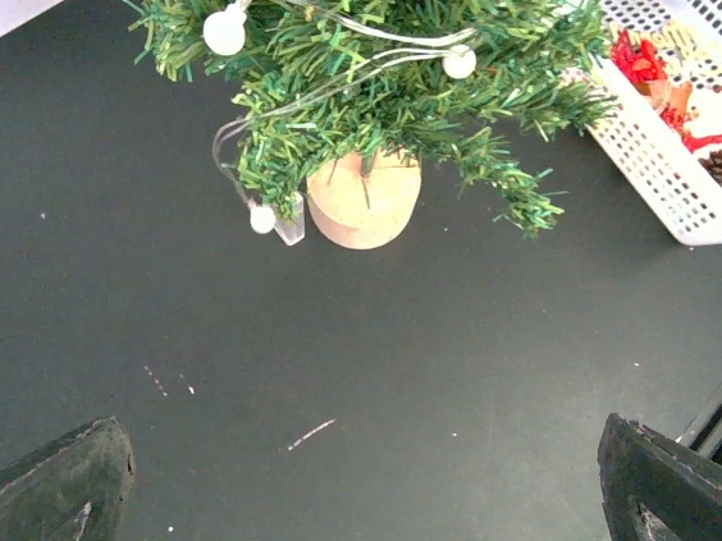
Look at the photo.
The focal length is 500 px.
Query: Tell me whether the tree @ x=389, y=65 is closer to the camera than the spot at x=400, y=290. Write 1 for yes and 0 for no.
Result: 1
Query: Depth comparison between the spot at x=460, y=45 and the spot at x=467, y=273: which is farther?
Result: spot at x=467, y=273
Query: What's the camera's distance to the spot at x=700, y=513 in cm? Number only.
Result: 6.5
Query: Estimate the distance that separates the spot at x=467, y=273 and the spot at x=617, y=377. Measure in cm. Number only.
Result: 15.6
